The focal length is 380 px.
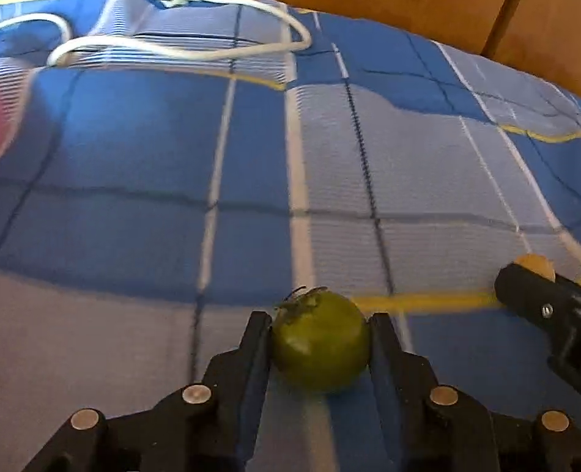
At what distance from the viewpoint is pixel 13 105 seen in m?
0.173

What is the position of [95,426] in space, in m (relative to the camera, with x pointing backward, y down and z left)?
(-0.067, 0.042, 0.043)

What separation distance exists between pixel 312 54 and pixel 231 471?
0.271 metres

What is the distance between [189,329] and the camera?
0.129 m

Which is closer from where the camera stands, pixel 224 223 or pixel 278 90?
pixel 224 223

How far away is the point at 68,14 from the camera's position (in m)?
0.267

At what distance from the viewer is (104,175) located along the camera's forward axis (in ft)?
0.535

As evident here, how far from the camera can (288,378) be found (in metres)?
0.108

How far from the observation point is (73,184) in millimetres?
157

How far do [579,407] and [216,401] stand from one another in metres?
0.160

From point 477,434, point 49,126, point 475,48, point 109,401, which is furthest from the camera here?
point 475,48

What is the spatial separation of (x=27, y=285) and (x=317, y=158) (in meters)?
0.154

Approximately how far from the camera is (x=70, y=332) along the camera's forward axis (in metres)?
0.117

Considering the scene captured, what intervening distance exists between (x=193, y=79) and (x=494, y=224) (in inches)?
7.82

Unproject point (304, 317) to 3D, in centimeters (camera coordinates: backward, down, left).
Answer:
(-10.5, 2.3, -0.4)

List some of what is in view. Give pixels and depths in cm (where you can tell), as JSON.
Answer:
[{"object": "green round fruit", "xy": [318, 341], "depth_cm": 10.1}, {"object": "white power cord", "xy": [175, 46]}, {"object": "yellow fruit", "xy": [536, 265], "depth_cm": 14.7}, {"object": "blue checked bedcover", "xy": [383, 141], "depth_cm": 21.5}]

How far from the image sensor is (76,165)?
0.164 metres

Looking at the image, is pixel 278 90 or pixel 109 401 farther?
pixel 278 90
